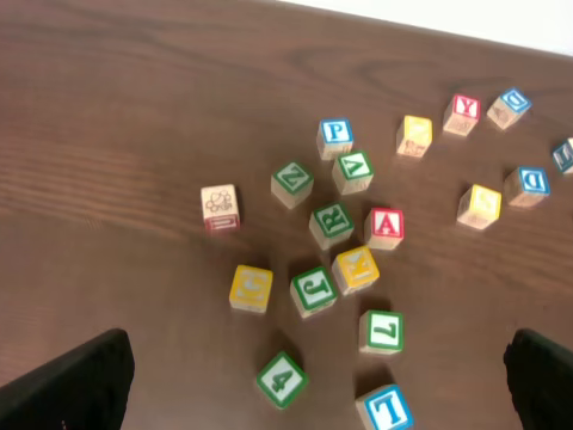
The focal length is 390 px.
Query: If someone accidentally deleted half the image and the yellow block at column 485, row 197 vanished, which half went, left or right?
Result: Right.
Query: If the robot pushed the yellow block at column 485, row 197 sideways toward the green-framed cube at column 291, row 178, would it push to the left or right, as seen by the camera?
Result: Left.
